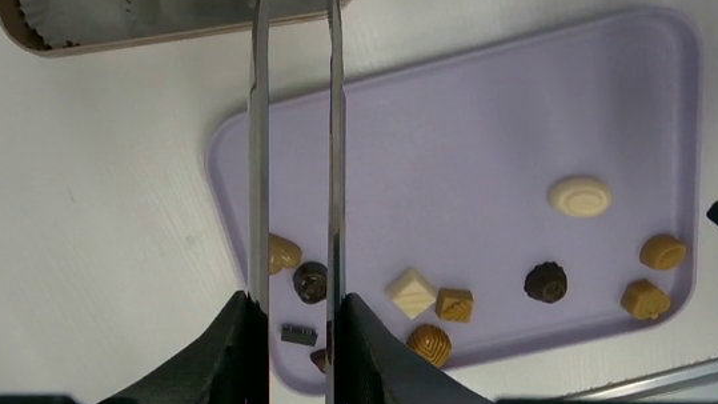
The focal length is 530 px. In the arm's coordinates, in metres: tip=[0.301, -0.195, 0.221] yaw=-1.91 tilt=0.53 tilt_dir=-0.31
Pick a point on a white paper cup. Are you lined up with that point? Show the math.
White paper cup: pixel (161, 10)
Going straight down, the gripper lands at: (304, 160)
Gap right in the image ~ -0.082 m
Gap up in the image ~ 0.090 m
Image right, in the arm's axes = (cos(yaw), sin(yaw)) = (cos(-1.91), sin(-1.91)) = (-0.333, -0.943)
Image up, in the arm's axes = (-sin(yaw), cos(yaw)) = (0.943, -0.333)
Move = gap right * image right + gap up * image up = -0.082 * (-0.333, -0.943) + 0.090 * (0.943, -0.333) = (0.112, 0.047) m
Goal = tip + move = (0.301, -0.195) + (0.112, 0.047) = (0.413, -0.148) m
Distance to move = sqrt(0.112**2 + 0.047**2) = 0.121 m
Lined up (within 0.02 m)? 0.121 >= 0.02, so no
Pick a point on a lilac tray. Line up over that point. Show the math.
Lilac tray: pixel (460, 143)
Going straight down, the gripper lands at: (304, 160)
Gap right in the image ~ 0.102 m
Gap up in the image ~ 0.013 m
Image right, in the arm's axes = (cos(yaw), sin(yaw)) = (cos(-1.91), sin(-1.91)) = (-0.333, -0.943)
Image up, in the arm's axes = (-sin(yaw), cos(yaw)) = (0.943, -0.333)
Move = gap right * image right + gap up * image up = 0.102 * (-0.333, -0.943) + 0.013 * (0.943, -0.333) = (-0.022, -0.101) m
Goal = tip + move = (0.301, -0.195) + (-0.022, -0.101) = (0.279, -0.296) m
Distance to move = sqrt((-0.022)**2 + (-0.101)**2) = 0.103 m
Lined up before moving (within 0.02 m)? 0.103 >= 0.02, so no
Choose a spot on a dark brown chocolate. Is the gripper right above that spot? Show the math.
Dark brown chocolate: pixel (545, 284)
Going straight down, the gripper lands at: (304, 160)
Gap right in the image ~ 0.168 m
Gap up in the image ~ -0.083 m
Image right, in the arm's axes = (cos(yaw), sin(yaw)) = (cos(-1.91), sin(-1.91)) = (-0.333, -0.943)
Image up, in the arm's axes = (-sin(yaw), cos(yaw)) = (0.943, -0.333)
Move = gap right * image right + gap up * image up = 0.168 * (-0.333, -0.943) + (-0.083) * (0.943, -0.333) = (-0.134, -0.131) m
Goal = tip + move = (0.301, -0.195) + (-0.134, -0.131) = (0.167, -0.326) m
Distance to move = sqrt((-0.134)**2 + (-0.131)**2) = 0.187 m
Lined up (within 0.02 m)? 0.187 >= 0.02, so no
